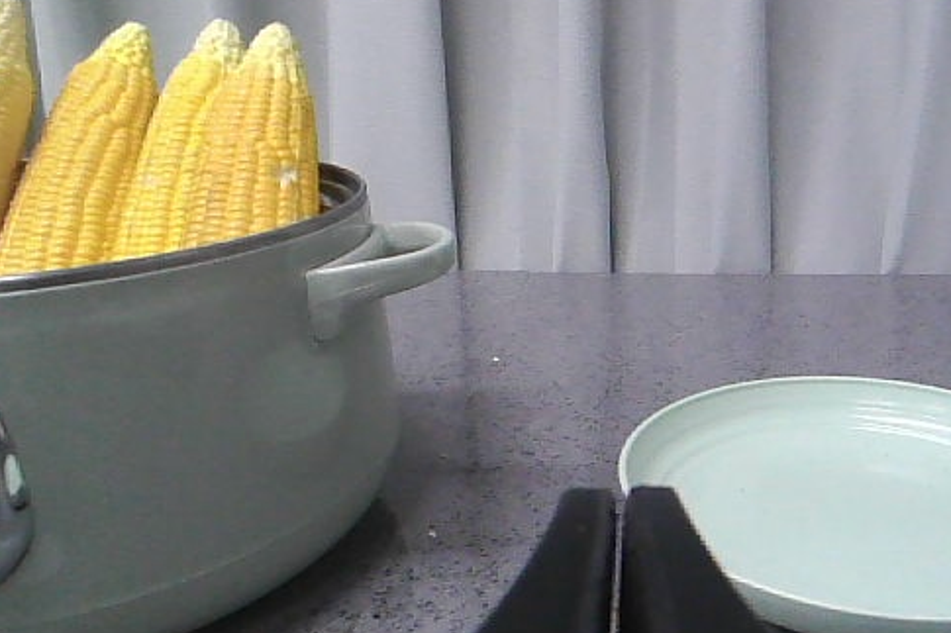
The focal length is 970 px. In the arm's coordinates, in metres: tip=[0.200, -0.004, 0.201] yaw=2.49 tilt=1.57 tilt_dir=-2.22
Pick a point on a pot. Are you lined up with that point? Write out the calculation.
Pot: pixel (179, 443)
Spot straight below the gripper: below the image
Error right in the image: about -0.130 m
Error up in the image: about 0.155 m
Image right, in the arm's axes = (cos(yaw), sin(yaw)) = (cos(2.49), sin(2.49)) = (-0.795, 0.606)
Image up, in the arm's axes = (-sin(yaw), cos(yaw)) = (-0.606, -0.795)
Move = error right * image right + error up * image up = -0.130 * (-0.795, 0.606) + 0.155 * (-0.606, -0.795) = (0.009, -0.202) m
Target = tip + move = (0.200, -0.004) + (0.009, -0.202) = (0.209, -0.206) m
Distance to move = sqrt(0.009^2 + (-0.202)^2) = 0.202 m
Lined up (within 0.02 m)? 0.202 >= 0.02, so no
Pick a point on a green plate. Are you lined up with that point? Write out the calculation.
Green plate: pixel (889, 502)
Spot straight below the gripper: below the image
Error right in the image: about 0.112 m
Error up in the image: about 0.251 m
Image right, in the arm's axes = (cos(yaw), sin(yaw)) = (cos(2.49), sin(2.49)) = (-0.795, 0.606)
Image up, in the arm's axes = (-sin(yaw), cos(yaw)) = (-0.606, -0.795)
Move = error right * image right + error up * image up = 0.112 * (-0.795, 0.606) + 0.251 * (-0.606, -0.795) = (-0.241, -0.132) m
Target = tip + move = (0.200, -0.004) + (-0.241, -0.132) = (-0.041, -0.136) m
Distance to move = sqrt((-0.241)^2 + (-0.132)^2) = 0.275 m
Lined up (within 0.02 m)? 0.275 >= 0.02, so no
